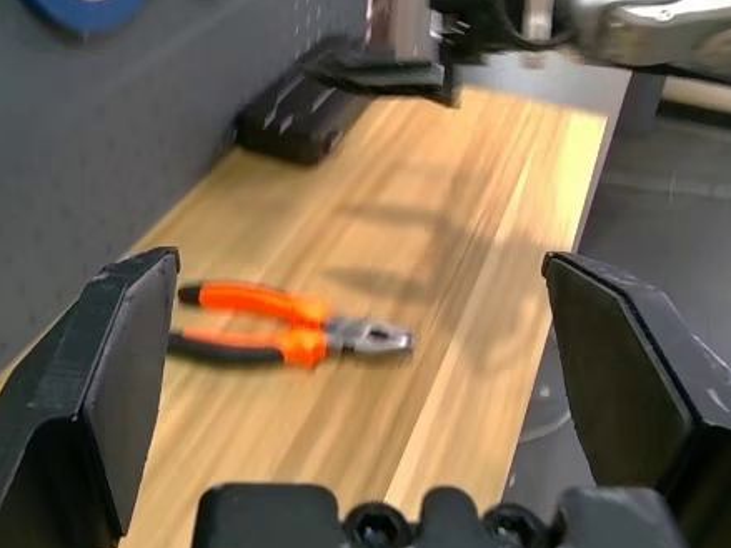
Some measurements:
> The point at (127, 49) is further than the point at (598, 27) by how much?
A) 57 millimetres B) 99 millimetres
A)
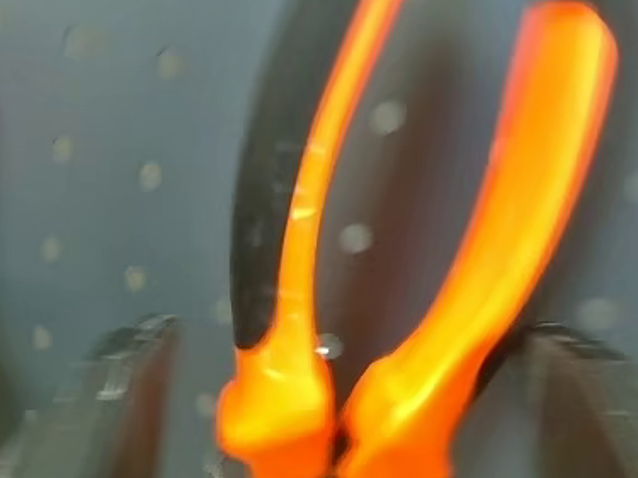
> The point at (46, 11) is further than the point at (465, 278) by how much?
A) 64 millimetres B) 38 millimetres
B)
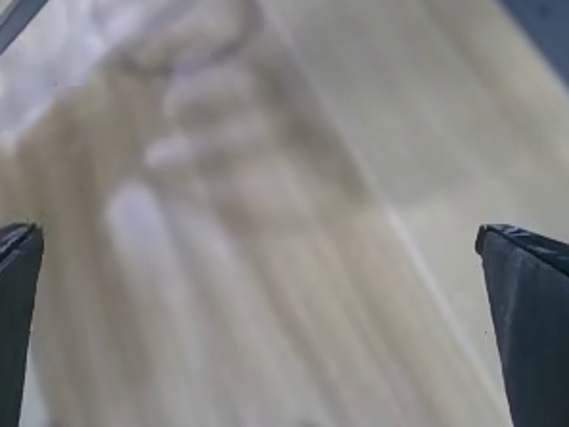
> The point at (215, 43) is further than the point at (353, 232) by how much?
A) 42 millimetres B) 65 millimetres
A)
